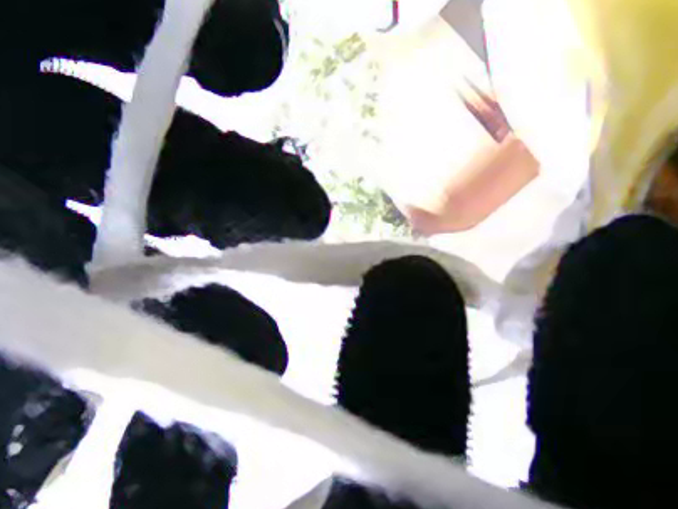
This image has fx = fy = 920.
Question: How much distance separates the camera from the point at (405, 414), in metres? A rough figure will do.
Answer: 0.10 metres

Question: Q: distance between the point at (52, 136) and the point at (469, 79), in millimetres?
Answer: 459 millimetres

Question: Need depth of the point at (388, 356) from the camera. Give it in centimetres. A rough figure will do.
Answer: 10 centimetres

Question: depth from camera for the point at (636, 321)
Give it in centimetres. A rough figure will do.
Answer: 8 centimetres

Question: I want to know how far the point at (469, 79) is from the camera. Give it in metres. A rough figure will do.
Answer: 0.59 metres

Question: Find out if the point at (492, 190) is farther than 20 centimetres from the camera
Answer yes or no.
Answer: Yes

